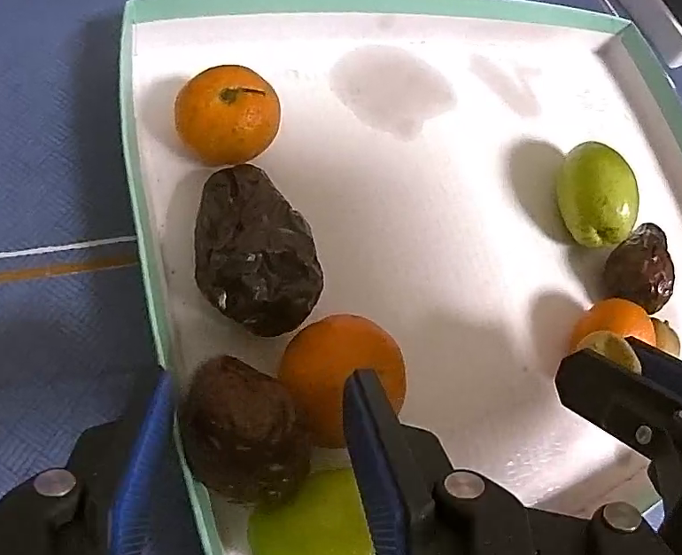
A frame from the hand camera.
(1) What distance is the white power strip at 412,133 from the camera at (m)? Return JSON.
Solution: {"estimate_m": null}
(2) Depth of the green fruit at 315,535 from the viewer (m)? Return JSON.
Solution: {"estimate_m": 0.125}
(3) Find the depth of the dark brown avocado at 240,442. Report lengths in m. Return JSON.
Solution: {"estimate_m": 0.120}
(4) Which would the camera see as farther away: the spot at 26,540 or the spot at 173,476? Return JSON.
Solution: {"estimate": "spot at 173,476"}
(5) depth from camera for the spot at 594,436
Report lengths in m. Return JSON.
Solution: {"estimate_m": 0.200}
